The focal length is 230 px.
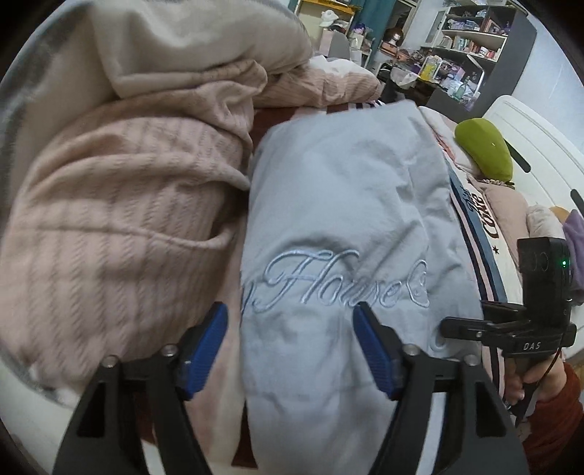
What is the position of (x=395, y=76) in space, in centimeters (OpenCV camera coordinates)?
(97.5, -158.8, 146.1)

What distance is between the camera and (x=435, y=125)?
89.5 centimetres

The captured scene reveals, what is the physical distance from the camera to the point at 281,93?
0.448m

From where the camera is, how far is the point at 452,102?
93.3cm

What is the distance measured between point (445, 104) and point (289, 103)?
48.69 inches

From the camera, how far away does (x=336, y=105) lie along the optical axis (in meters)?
0.659

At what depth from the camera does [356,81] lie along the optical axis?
63.7 centimetres

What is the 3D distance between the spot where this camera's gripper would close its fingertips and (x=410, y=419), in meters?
0.099

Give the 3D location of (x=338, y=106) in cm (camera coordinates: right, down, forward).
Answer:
(16.6, -48.8, 65.8)

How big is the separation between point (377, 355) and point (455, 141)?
1139 millimetres

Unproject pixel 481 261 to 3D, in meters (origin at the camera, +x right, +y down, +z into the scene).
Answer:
(0.404, 0.031, 0.345)

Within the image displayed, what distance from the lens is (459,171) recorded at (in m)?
0.689

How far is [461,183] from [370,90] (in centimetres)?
51.8

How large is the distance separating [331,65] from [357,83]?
133mm

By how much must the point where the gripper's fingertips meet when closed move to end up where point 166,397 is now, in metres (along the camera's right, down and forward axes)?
(-0.032, 0.004, -0.089)

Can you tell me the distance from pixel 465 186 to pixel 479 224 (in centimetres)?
24.9

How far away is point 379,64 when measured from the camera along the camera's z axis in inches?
73.10

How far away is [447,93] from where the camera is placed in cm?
93.6

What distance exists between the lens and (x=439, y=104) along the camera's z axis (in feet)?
3.235

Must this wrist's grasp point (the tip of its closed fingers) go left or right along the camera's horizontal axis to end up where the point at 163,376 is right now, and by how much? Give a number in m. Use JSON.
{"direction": "left", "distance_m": 0.036}
